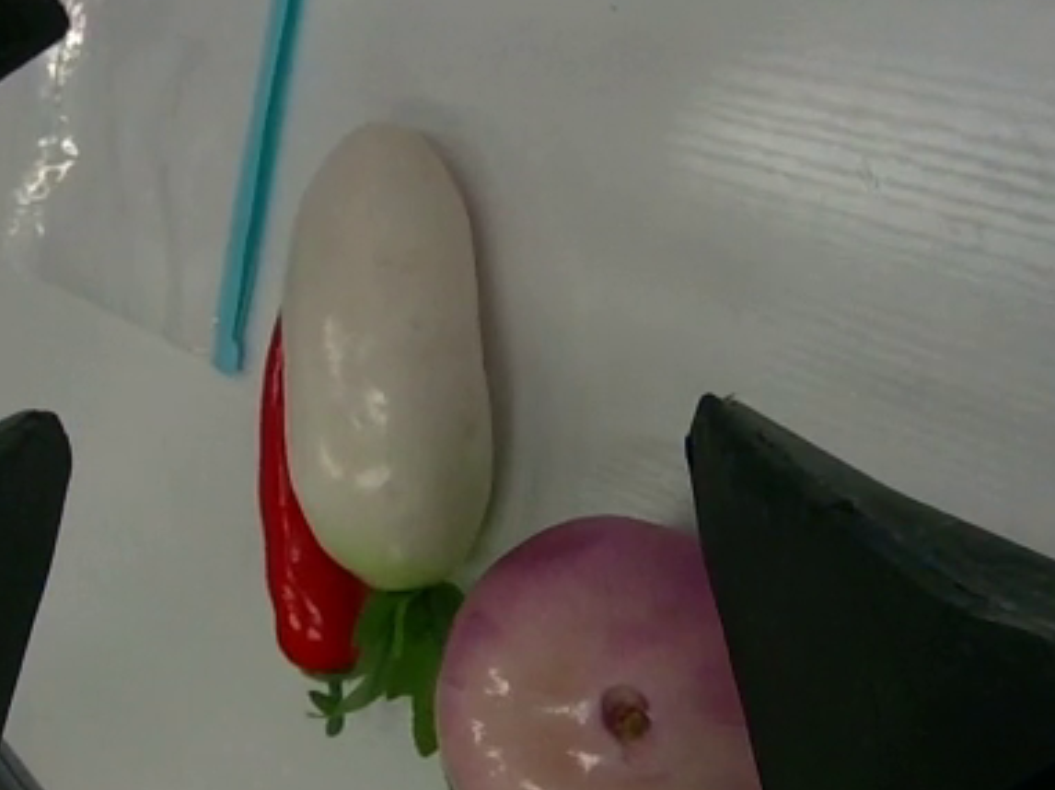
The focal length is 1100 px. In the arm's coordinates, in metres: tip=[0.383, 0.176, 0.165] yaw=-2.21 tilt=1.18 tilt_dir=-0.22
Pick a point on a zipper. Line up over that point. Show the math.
Zipper: at (277, 34)
Spot straight below the gripper: (814, 426)
Error right in the image ≈ -0.181 m
Error up in the image ≈ 0.138 m
Image right, in the arm's axes = (cos(yaw), sin(yaw)) = (cos(-2.21), sin(-2.21)) = (-0.597, -0.803)
Image up, in the arm's axes = (-sin(yaw), cos(yaw)) = (0.803, -0.597)
Move = error right * image right + error up * image up = -0.181 * (-0.597, -0.803) + 0.138 * (0.803, -0.597) = (0.219, 0.063) m
Target = tip + move = (0.383, 0.176) + (0.219, 0.063) = (0.602, 0.239) m
Distance to move = sqrt(0.219^2 + 0.063^2) = 0.228 m
Lined up already (within 0.02 m)? 0.228 >= 0.02, so no
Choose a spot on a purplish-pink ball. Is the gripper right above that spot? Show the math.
Purplish-pink ball: at (606, 747)
Spot straight below the gripper: (814, 426)
Error right in the image ≈ -0.021 m
Error up in the image ≈ -0.062 m
Image right, in the arm's axes = (cos(yaw), sin(yaw)) = (cos(-2.21), sin(-2.21)) = (-0.597, -0.803)
Image up, in the arm's axes = (-sin(yaw), cos(yaw)) = (0.803, -0.597)
Move = error right * image right + error up * image up = -0.021 * (-0.597, -0.803) + (-0.062) * (0.803, -0.597) = (-0.037, 0.054) m
Target = tip + move = (0.383, 0.176) + (-0.037, 0.054) = (0.346, 0.230) m
Distance to move = sqrt((-0.037)^2 + 0.054^2) = 0.065 m
Lined up (within 0.02 m)? 0.065 >= 0.02, so no
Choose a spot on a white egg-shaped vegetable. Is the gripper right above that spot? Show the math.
White egg-shaped vegetable: at (388, 352)
Spot straight below the gripper: (814, 426)
Error right in the image ≈ -0.091 m
Error up in the image ≈ 0.021 m
Image right, in the arm's axes = (cos(yaw), sin(yaw)) = (cos(-2.21), sin(-2.21)) = (-0.597, -0.803)
Image up, in the arm's axes = (-sin(yaw), cos(yaw)) = (0.803, -0.597)
Move = error right * image right + error up * image up = -0.091 * (-0.597, -0.803) + 0.021 * (0.803, -0.597) = (0.071, 0.061) m
Target = tip + move = (0.383, 0.176) + (0.071, 0.061) = (0.454, 0.237) m
Distance to move = sqrt(0.071^2 + 0.061^2) = 0.094 m
Lined up (within 0.02 m)? 0.094 >= 0.02, so no
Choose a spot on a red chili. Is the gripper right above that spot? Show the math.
Red chili: at (299, 559)
Spot straight below the gripper: (814, 426)
Error right in the image ≈ -0.148 m
Error up in the image ≈ -0.037 m
Image right, in the arm's axes = (cos(yaw), sin(yaw)) = (cos(-2.21), sin(-2.21)) = (-0.597, -0.803)
Image up, in the arm's axes = (-sin(yaw), cos(yaw)) = (0.803, -0.597)
Move = error right * image right + error up * image up = -0.148 * (-0.597, -0.803) + (-0.037) * (0.803, -0.597) = (0.059, 0.141) m
Target = tip + move = (0.383, 0.176) + (0.059, 0.141) = (0.442, 0.317) m
Distance to move = sqrt(0.059^2 + 0.141^2) = 0.153 m
Lined up (within 0.02 m)? 0.153 >= 0.02, so no
